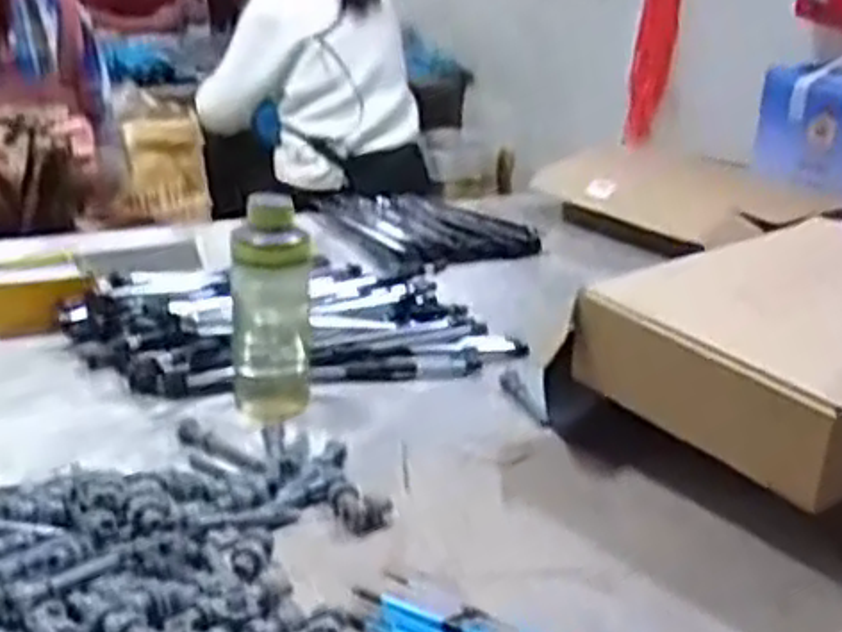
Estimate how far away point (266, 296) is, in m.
0.89
